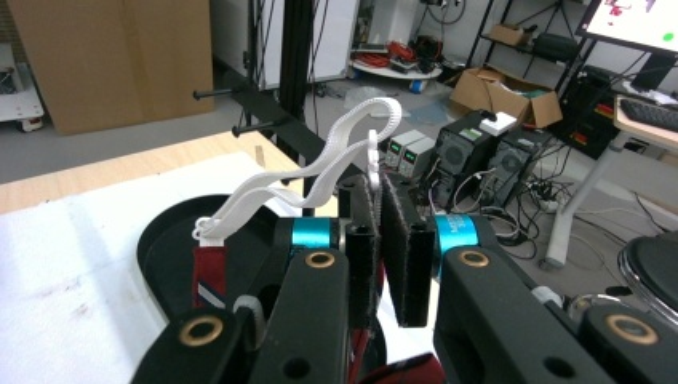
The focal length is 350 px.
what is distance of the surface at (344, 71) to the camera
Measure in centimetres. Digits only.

261.1

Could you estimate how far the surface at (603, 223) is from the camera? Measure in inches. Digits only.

68.6

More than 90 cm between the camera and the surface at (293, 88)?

Yep

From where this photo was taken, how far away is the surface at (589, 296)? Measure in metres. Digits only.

1.170

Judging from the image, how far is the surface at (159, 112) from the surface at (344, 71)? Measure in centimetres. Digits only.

136.4

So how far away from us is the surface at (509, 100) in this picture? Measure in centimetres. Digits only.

225.4

